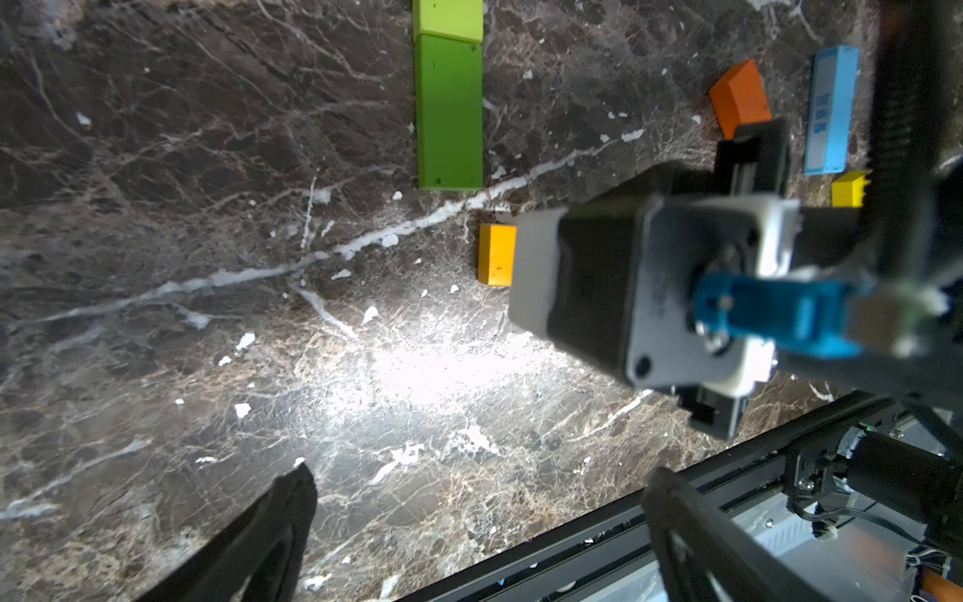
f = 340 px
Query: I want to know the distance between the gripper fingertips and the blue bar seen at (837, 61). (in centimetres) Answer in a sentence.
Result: That's about 38.3 cm.
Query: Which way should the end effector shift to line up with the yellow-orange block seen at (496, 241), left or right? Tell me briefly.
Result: Easy: right.
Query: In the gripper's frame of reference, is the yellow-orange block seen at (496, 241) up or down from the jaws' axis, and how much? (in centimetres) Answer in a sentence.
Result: You'd move 3.1 cm up.
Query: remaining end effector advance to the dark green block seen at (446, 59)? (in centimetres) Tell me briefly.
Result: Approximately 11.9 cm.
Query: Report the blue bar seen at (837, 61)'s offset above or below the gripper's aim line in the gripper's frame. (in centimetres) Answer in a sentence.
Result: Go 11.8 cm up.
